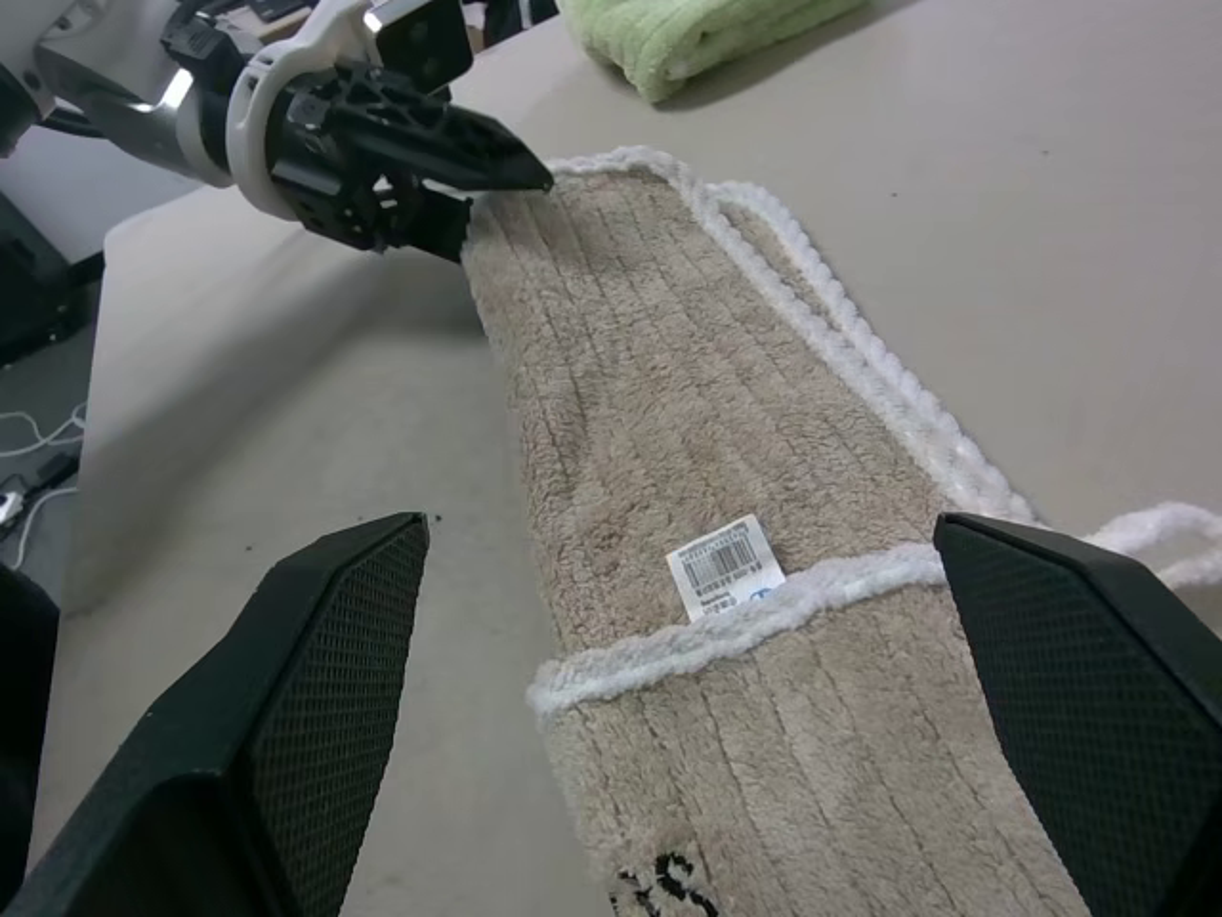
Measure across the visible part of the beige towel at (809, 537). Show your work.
Actual size ~ 12.2 cm
Edge pixels: (542, 579), (1023, 505)
Apparent size = sqrt((1023 - 542)**2 + (579 - 505)**2) = 487 px
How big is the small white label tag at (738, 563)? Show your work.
Actual size ~ 2.5 cm
Edge pixels: (681, 590), (771, 548)
Apparent size = sqrt((771 - 681)**2 + (590 - 548)**2) = 99 px
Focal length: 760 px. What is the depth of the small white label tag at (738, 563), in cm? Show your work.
Distance = focal length * actual size / apparent size = 760 * 2.5 / 99 = 19.2 cm
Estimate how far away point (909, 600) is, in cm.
16.9
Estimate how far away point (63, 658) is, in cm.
25.0
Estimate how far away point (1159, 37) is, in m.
0.305
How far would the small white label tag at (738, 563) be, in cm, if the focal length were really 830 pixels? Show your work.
Distance = focal length * actual size / apparent size = 830 * 2.5 / 99 = 21.0 cm
